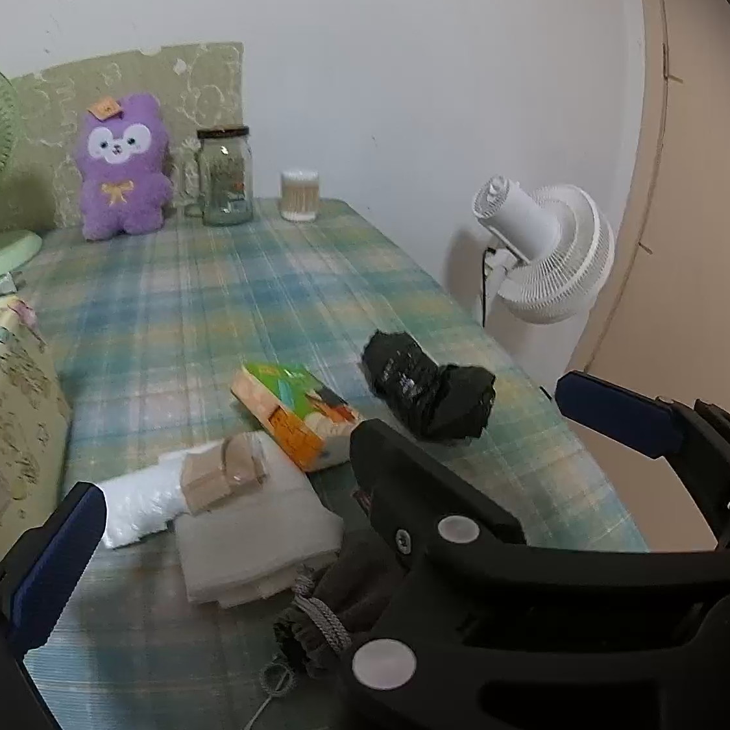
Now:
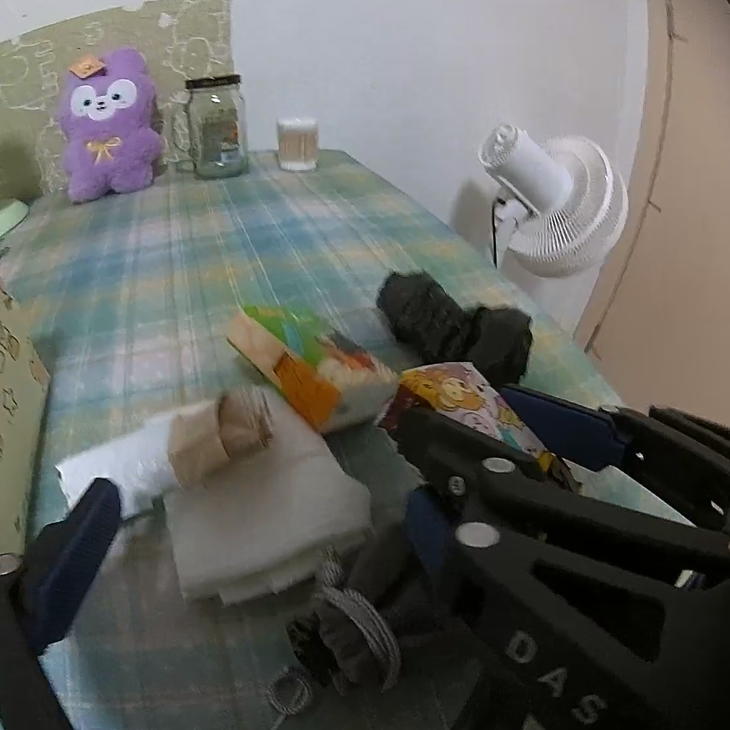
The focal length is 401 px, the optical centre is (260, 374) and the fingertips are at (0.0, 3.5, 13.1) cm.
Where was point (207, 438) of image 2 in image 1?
[214, 475]
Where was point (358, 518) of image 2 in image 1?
[332, 541]
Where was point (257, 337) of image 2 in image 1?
[256, 390]
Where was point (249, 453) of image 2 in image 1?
[247, 488]
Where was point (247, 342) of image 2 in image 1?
[247, 394]
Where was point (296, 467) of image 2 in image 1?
[284, 500]
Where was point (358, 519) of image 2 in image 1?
[332, 543]
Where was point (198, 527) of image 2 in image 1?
[203, 546]
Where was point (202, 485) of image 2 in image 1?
[207, 511]
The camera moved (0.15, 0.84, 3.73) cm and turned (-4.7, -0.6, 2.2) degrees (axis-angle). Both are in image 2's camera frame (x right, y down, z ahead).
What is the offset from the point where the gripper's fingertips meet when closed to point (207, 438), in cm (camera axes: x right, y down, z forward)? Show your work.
In image 1: (214, 475)
Lens distortion: small
With the camera's turn undone = (214, 475) rotated by (4.7, 0.6, -2.2) degrees = (222, 442)
Shift in x = 222 - 207 = 15 px
Pixels from centre = 222 - 260 = -38 px
Depth = (focal length * move right - pixels from centre * move ahead) / shift = (401 * 0.15 - (-38) * 3.73) / 15 = (60.15 - (-141.74)) / 15 = 201.89 / 15 = 13.5 cm
Right of the camera = (x - centre x) * depth / focal length = (207 - 260) * 13.5 / 401 = -1.8 cm
Down from the camera = (y - centre y) * depth / focal length = (438 - 374) * 13.5 / 401 = 2.2 cm
Offset = (right, down, depth) - fingertips = (-1.8, 2.2, 13.5) - (0.0, 3.5, 13.1) = (-1.8, -1.3, 0.4) cm
Between the fingers? maybe
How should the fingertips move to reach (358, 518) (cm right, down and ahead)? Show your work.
In image 1: (332, 541)
Lens distortion: small
With the camera's turn undone = (332, 541) rotated by (4.7, 0.6, -2.2) degrees = (340, 501)
Shift in x = 340 - 358 = -18 px
Pixels from centre = 340 - 260 = 80 px
Depth = (focal length * move right - pixels from centre * move ahead) / shift = (401 * 0.15 - 80 * 3.73) / (-18) = (60.15 - 298.4) / (-18) = -238.25 / (-18) = 13.2 cm
Right of the camera: about 3.5 cm
Down from the camera: about 5.1 cm
Offset = (right, down, depth) - fingertips = (3.5, 5.1, 13.2) - (0.0, 3.5, 13.1) = (3.5, 1.6, 0.1) cm
Between the fingers? maybe
